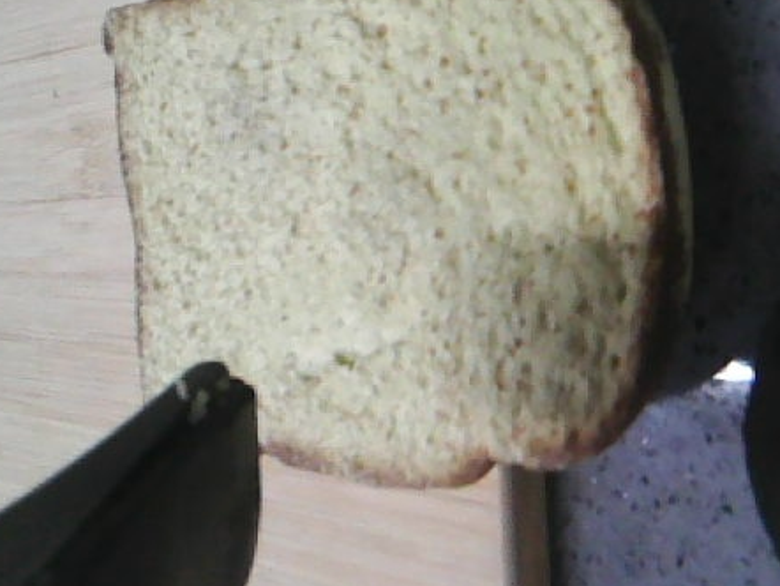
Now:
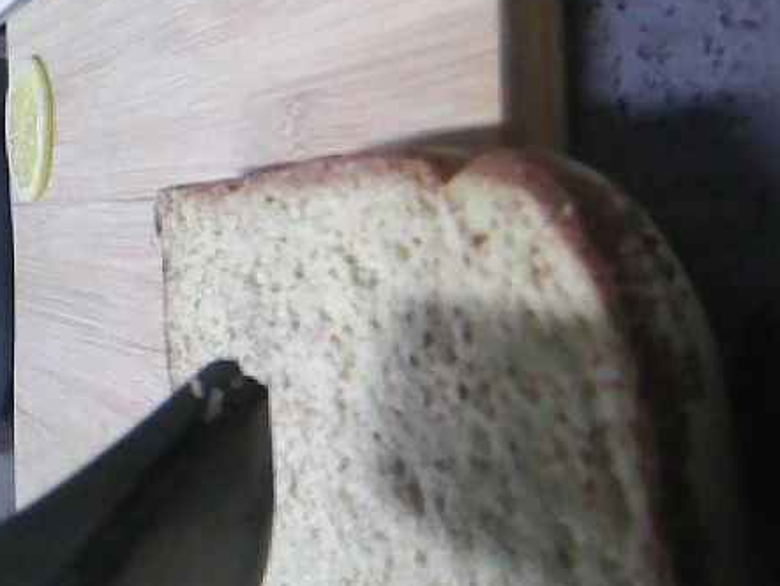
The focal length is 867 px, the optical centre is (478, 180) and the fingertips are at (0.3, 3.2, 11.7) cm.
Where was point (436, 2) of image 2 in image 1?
out of view
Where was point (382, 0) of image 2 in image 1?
out of view
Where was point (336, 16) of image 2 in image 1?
out of view
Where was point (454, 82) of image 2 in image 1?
out of view
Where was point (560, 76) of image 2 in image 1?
out of view
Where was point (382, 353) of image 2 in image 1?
[395, 87]
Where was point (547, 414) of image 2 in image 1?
[555, 88]
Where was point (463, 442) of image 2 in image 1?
[480, 131]
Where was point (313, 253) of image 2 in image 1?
[314, 23]
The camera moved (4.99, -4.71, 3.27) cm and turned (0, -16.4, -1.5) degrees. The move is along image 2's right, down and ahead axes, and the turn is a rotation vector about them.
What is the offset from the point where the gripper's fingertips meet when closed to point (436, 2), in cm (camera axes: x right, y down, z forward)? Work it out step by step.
In image 1: out of view, so can't triangulate
Depth by eye ≈ 15.8 cm
Right of the camera = (x − centre x) × depth ÷ focal length = (436 − 478) × 15.8 ÷ 867 = -0.8 cm
Down from the camera = (y − centre y) × depth ÷ focal length = (2 − 180) × 15.8 ÷ 867 = -3.2 cm
Offset = (right, down, depth) − fingertips = (-0.8, -3.2, 15.8) − (0.3, 3.2, 11.7) = (-1.1, -6.4, 4.1) cm
Between the fingers? no
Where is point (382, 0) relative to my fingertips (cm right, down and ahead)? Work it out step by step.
In image 1: out of view, so can't triangulate
Depth by eye ≈ 17.1 cm
Right of the camera = (x − centre x) × depth ÷ focal length = (382 − 478) × 17.1 ÷ 867 = -1.9 cm
Down from the camera = (y − centre y) × depth ÷ focal length = (0 − 180) × 17.1 ÷ 867 = -3.6 cm
Offset = (right, down, depth) − fingertips = (-1.9, -3.6, 17.1) − (0.3, 3.2, 11.7) = (-2.2, -6.8, 5.4) cm
Between the fingers? no
